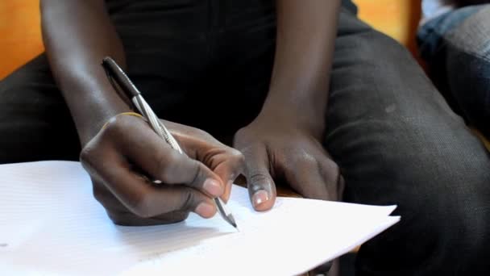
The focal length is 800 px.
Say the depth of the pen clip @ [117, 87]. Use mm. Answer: About 529 mm.
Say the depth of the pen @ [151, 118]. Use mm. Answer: About 464 mm.
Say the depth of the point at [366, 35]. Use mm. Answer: About 674 mm.
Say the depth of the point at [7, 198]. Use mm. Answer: About 489 mm.
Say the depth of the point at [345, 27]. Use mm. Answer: About 682 mm.
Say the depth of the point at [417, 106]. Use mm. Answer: About 576 mm.
